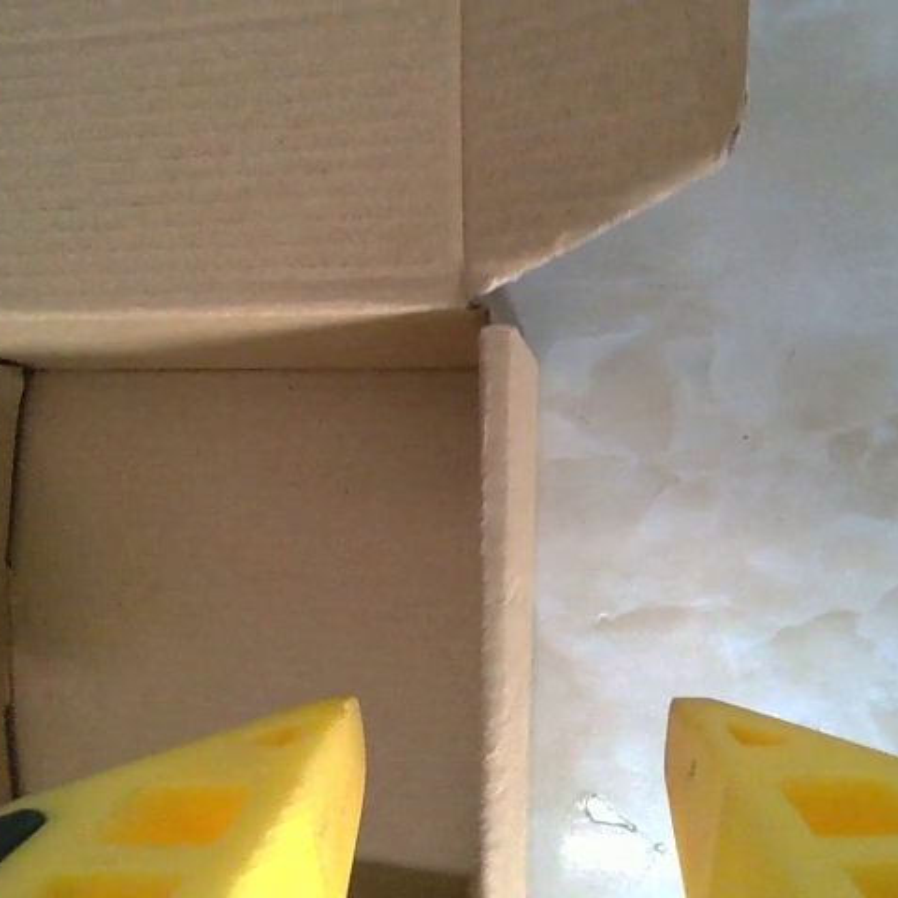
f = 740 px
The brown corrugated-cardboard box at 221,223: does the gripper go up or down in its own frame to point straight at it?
Up.
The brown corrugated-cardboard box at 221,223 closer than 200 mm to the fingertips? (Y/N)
Y.
